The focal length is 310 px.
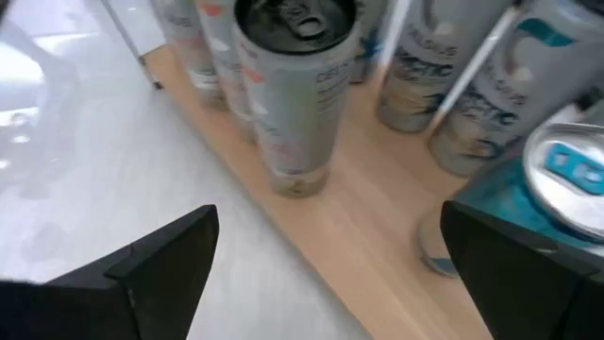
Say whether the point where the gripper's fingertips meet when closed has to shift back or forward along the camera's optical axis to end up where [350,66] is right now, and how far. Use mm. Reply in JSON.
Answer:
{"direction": "forward", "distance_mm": 34}

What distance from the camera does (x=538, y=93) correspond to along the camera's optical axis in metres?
0.172

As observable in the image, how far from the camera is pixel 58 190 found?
0.306 metres

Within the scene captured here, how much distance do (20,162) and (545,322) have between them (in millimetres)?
433

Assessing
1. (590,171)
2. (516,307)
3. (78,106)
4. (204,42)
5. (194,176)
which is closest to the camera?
(516,307)

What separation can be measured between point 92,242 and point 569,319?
334 mm

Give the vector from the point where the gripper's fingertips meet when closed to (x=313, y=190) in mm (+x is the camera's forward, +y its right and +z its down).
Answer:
(138, 0, -1)

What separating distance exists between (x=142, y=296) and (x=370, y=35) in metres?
0.257

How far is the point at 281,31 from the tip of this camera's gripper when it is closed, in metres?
0.080

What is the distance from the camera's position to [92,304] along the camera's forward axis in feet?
0.164

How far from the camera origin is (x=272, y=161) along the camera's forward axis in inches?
8.13

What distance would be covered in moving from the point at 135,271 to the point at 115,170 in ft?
0.990

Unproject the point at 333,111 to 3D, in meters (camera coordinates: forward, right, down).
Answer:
(0.160, 0.017, -0.030)

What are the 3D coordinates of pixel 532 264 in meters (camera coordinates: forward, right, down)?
(0.070, 0.054, 0.022)

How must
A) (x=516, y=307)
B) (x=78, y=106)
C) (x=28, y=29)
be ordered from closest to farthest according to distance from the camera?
(x=516, y=307)
(x=78, y=106)
(x=28, y=29)

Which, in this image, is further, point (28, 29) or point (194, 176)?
point (28, 29)

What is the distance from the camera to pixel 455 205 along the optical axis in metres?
0.102

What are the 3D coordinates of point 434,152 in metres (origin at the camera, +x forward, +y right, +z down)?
(0.269, 0.118, -0.014)

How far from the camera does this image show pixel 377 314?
21.9 centimetres

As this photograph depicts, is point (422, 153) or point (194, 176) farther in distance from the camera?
point (194, 176)

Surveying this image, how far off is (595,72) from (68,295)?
0.224 meters

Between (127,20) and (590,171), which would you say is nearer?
(590,171)

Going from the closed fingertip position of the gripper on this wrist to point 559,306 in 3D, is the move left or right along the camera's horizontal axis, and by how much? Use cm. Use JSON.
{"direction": "right", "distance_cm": 4.4}

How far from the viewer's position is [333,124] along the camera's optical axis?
174 millimetres

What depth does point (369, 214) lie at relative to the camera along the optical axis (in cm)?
25.2

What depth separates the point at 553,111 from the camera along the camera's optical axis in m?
0.184

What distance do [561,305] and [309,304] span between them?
0.717 feet
